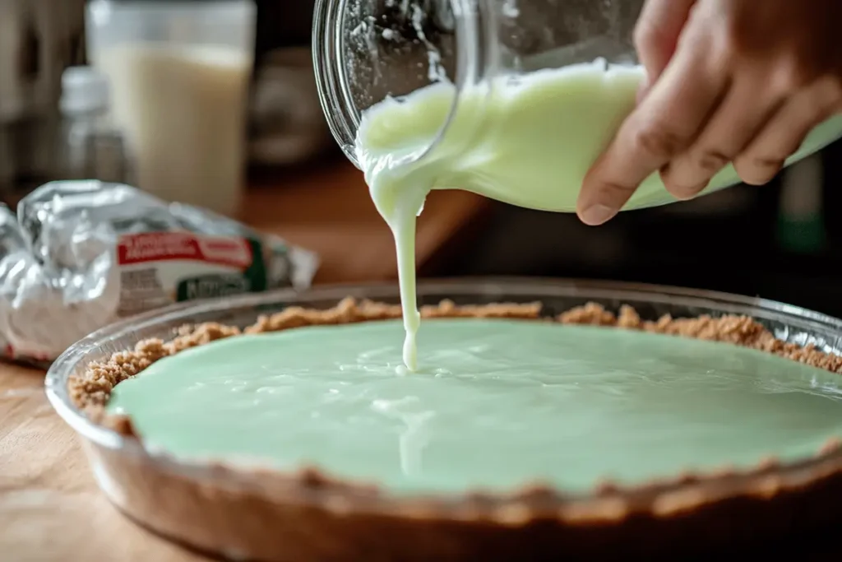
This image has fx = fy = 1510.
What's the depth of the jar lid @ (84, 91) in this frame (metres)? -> Roughly 1.225 metres.
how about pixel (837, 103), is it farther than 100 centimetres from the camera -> no
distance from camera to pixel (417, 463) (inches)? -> It's about 27.6 inches away.
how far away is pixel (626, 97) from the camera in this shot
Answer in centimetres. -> Somewhere near 78.1 centimetres.
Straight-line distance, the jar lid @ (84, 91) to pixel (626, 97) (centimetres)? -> Looks like 58.7 centimetres.
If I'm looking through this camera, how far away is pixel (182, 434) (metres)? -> That's 0.749 metres.
